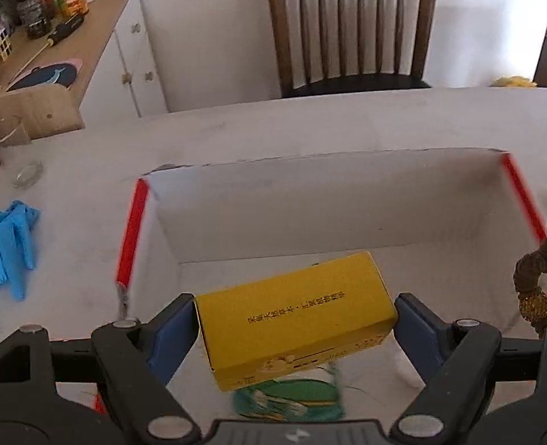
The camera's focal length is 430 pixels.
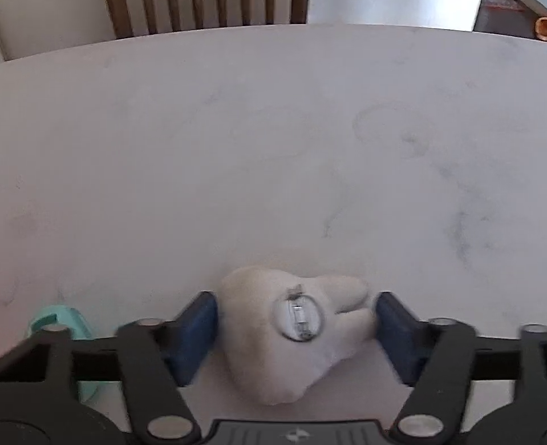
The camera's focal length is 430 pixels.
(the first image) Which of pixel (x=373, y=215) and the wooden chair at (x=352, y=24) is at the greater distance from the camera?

the wooden chair at (x=352, y=24)

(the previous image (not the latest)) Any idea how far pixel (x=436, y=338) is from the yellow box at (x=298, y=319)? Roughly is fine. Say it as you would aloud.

five centimetres

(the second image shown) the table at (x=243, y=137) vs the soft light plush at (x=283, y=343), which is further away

the table

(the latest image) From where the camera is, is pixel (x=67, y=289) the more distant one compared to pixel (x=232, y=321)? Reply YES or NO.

YES

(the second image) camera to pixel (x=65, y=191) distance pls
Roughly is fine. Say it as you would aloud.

twenty-one centimetres

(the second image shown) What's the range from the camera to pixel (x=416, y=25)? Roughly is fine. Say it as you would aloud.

one hundred three centimetres

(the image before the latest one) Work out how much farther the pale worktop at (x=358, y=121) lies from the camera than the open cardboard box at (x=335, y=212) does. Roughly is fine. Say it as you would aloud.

sixteen centimetres

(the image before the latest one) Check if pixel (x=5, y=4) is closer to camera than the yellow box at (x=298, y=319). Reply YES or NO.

NO

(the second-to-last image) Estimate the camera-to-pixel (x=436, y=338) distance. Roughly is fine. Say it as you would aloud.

eleven centimetres

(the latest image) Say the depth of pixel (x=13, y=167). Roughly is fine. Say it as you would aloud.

twenty-two centimetres

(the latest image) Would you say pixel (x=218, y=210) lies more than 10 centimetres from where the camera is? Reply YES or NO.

YES

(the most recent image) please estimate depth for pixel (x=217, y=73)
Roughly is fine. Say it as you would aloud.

twenty-seven centimetres

